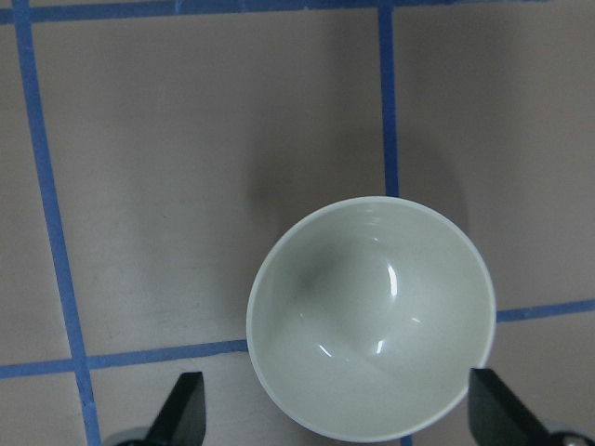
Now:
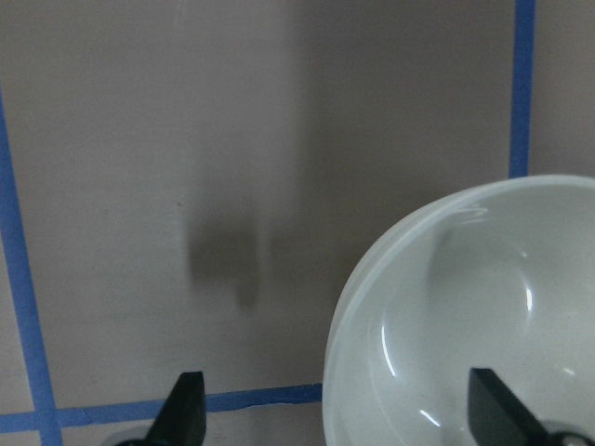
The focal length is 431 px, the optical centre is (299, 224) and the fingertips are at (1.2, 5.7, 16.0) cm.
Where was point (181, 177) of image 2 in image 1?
[165, 198]
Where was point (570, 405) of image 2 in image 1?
[415, 343]
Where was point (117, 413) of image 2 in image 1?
[127, 359]
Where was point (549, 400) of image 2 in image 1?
[404, 340]
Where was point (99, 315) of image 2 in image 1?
[114, 292]
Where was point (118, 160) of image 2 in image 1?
[124, 189]
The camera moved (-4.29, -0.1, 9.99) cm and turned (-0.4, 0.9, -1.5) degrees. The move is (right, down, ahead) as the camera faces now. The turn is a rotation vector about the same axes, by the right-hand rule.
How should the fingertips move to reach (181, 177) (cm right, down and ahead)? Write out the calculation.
Same point in image 1: (165, 198)
Lens distortion: small
Without the rotation = (165, 198) rotated by (0.4, -0.9, 1.5) degrees = (158, 191)
Disparity in x = 158 - 181 = -23 px
Pixels from centre = 158 - 299 = -141 px
Depth = (focal length · move right - pixels from centre · move ahead) / disparity = (431 · (-4.29) - (-141) · 9.99) / (-23) = (-1848.99 - (-1408.59)) / (-23) = -440.4 / (-23) = 19.1 cm
Right of the camera = (x - centre x) · depth / focal length = (181 - 299) · 19.1 / 431 = -5.2 cm
Down from the camera = (y - centre y) · depth / focal length = (177 - 224) · 19.1 / 431 = -2.1 cm
From the fingertips = (right, down, depth) - fingertips = (-5.2, -2.1, 19.1) - (1.2, 5.7, 16.0) = (-6.4, -7.8, 3.1) cm
Is that point where the fingertips would close? no
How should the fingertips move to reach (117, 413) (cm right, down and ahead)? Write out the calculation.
Same point in image 1: (127, 359)
Lens distortion: small
Without the rotation = (127, 359) rotated by (0.4, -0.9, 1.5) degrees = (116, 352)
Disparity in y = 352 - 413 = -61 px
Pixels from centre = 352 - 224 = 128 px
Depth = (focal length · move down - pixels from centre · move ahead) / disparity = (431 · (-0.1) - 128 · 9.99) / (-61) = (-43.1 - 1278.72) / (-61) = -1321.82 / (-61) = 21.7 cm
Right of the camera = (x - centre x) · depth / focal length = (117 - 299) · 21.7 / 431 = -9.2 cm
Down from the camera = (y - centre y) · depth / focal length = (413 - 224) · 21.7 / 431 = 9.5 cm
From the fingertips = (right, down, depth) - fingertips = (-9.2, 9.5, 21.7) - (1.2, 5.7, 16.0) = (-10.4, 3.8, 5.7) cm
Is that point where the fingertips would close? no
